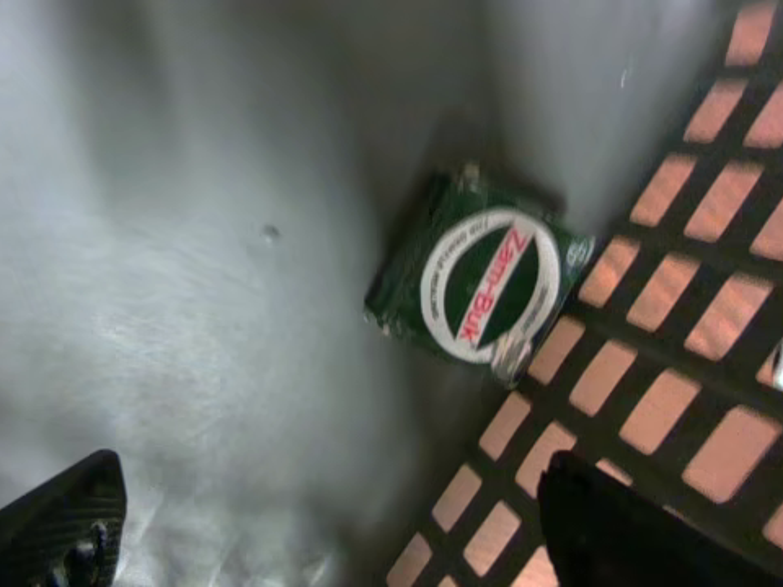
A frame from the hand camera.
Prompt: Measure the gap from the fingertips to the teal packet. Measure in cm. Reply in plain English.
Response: Approximately 11.6 centimetres.

